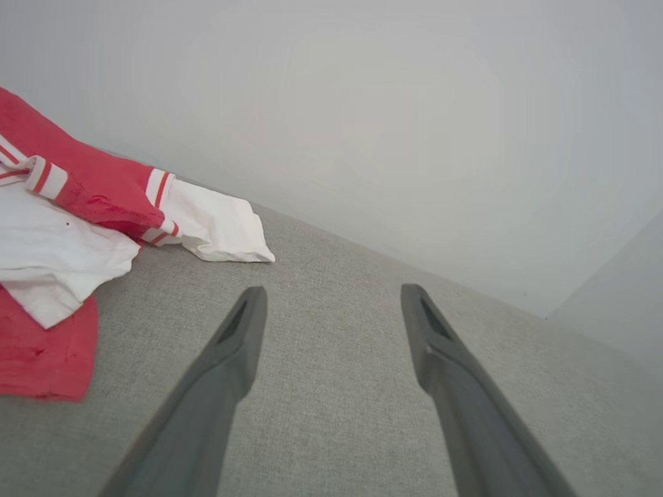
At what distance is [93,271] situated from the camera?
0.202 m

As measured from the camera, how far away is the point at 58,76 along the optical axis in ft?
1.546

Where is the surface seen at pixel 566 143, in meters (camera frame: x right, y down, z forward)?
(0.392, -0.176, 0.546)

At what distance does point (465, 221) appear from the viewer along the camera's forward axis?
0.633m

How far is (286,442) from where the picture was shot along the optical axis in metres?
0.209

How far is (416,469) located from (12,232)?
28.5 cm

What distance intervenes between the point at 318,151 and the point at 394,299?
299 millimetres

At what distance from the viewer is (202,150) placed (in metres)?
0.541

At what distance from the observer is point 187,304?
0.256m

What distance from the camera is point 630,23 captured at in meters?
0.444

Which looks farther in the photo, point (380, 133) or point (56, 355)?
point (380, 133)

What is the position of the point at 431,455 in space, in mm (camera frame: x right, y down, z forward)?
(70, 145, 237)

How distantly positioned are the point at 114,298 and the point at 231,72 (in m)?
0.371

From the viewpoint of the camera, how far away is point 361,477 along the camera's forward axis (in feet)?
0.692

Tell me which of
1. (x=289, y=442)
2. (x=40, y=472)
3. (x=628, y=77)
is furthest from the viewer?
(x=628, y=77)

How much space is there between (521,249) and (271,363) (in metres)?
0.610

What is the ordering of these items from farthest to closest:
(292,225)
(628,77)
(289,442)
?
(628,77) → (292,225) → (289,442)

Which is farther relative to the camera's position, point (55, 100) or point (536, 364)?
point (55, 100)

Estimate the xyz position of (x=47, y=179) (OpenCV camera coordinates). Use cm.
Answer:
(-17.6, -4.2, 20.7)

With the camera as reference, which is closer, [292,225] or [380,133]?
[292,225]

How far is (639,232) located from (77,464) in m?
0.899

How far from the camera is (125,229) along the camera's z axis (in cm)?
25.8

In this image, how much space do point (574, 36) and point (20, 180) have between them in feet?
2.127
